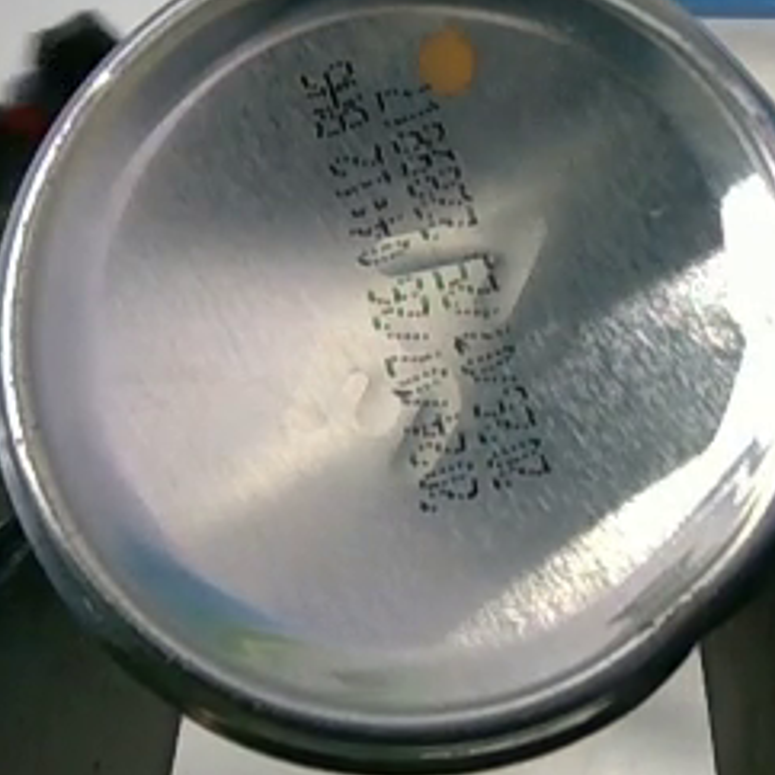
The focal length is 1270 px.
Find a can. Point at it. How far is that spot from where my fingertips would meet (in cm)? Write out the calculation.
Where the fingertips would meet: at (451, 374), depth ≈ 14.9 cm
Can: at (417, 321), depth ≈ 9.8 cm
Ahead = object depth - fingertip depth = 9.8 - 14.9 = -5.1 cm
Right of the fingertips ≈ -0.1 cm
Down from the fingertips ≈ -1.0 cm
Straight-line distance = √(ahead² + right² + down²) = √((-5.1)² + (-0.1)² + (-1.0)²) = 5.2 cm
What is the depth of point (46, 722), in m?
0.090
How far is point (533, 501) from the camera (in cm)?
9.2
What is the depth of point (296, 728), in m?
0.083
